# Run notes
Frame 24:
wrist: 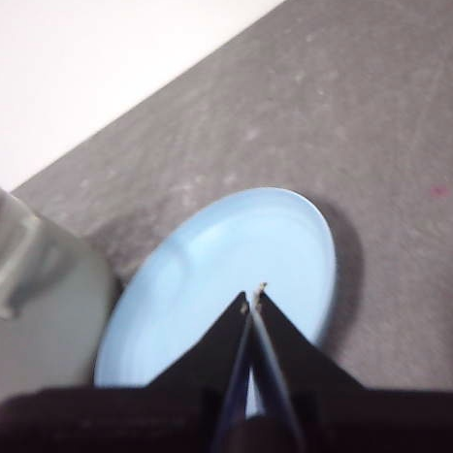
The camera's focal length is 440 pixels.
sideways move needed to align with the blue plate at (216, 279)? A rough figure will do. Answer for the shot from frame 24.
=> 0.03 m left
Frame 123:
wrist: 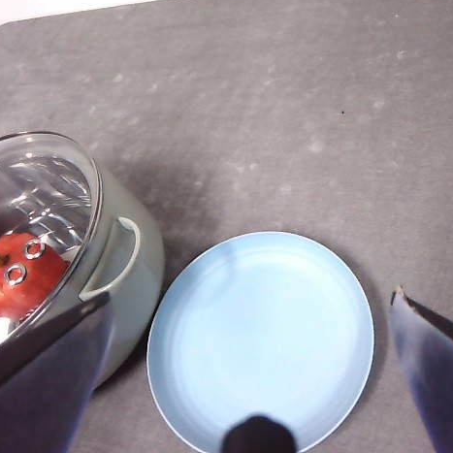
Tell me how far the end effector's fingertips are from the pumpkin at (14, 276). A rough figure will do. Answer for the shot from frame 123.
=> 0.32 m
